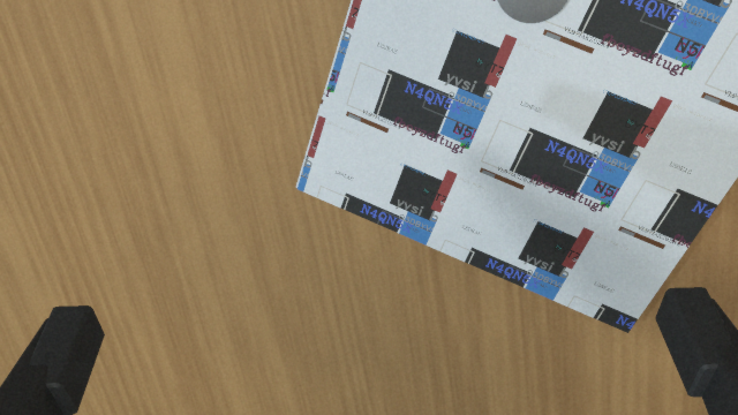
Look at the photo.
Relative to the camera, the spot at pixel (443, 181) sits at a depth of 257 mm.
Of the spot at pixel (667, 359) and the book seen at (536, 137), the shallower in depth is the book seen at (536, 137).
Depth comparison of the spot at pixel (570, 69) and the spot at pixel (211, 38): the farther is the spot at pixel (211, 38).
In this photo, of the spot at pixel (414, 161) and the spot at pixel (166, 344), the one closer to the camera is the spot at pixel (414, 161).
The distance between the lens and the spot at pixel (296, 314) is 323 mm.
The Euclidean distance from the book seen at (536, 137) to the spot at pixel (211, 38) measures 135 mm.
